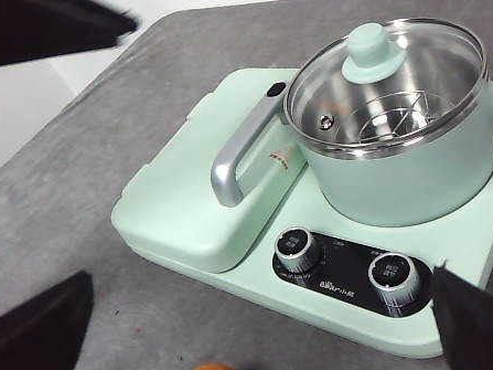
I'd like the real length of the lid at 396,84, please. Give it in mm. 153 mm end to end.
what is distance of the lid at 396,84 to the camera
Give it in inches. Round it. 15 in or so.
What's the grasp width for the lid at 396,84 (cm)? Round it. Approximately 10 cm.
